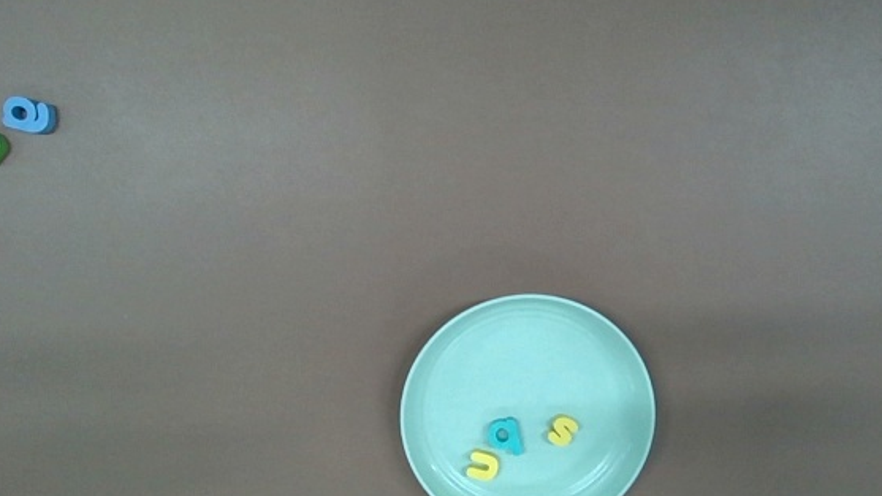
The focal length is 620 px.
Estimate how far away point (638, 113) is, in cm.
46.2
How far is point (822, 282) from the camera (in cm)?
48.3
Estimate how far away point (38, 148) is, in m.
0.468
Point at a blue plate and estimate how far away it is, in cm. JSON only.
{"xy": [531, 358], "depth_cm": 49.1}
